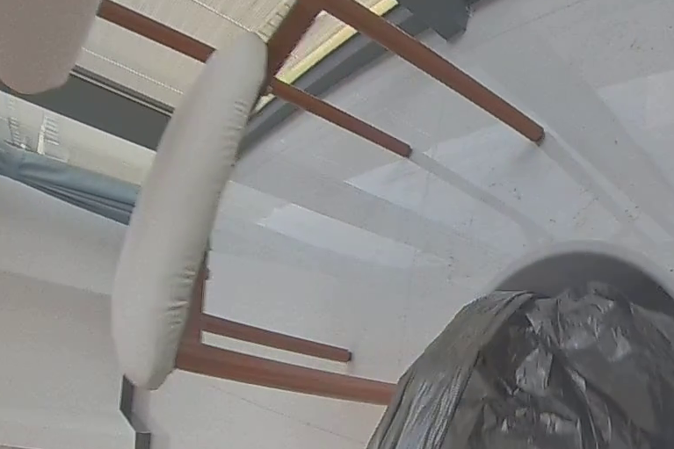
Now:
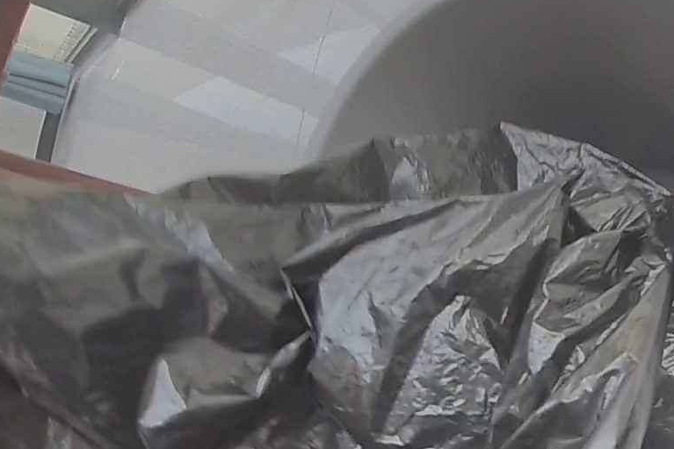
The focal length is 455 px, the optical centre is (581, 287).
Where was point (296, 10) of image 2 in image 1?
[398, 179]
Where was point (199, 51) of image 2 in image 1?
[312, 208]
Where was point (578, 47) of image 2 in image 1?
[603, 280]
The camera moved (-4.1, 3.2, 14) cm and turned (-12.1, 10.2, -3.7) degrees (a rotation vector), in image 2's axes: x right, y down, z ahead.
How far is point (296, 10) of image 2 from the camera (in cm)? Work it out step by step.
Match in image 1: (398, 179)
Lens distortion: too large to triangulate
Depth by eye ≈ 56.6 cm
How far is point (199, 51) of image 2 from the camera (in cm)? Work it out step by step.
Match in image 1: (312, 208)
Lens distortion: too large to triangulate
Depth by eye ≈ 67.8 cm
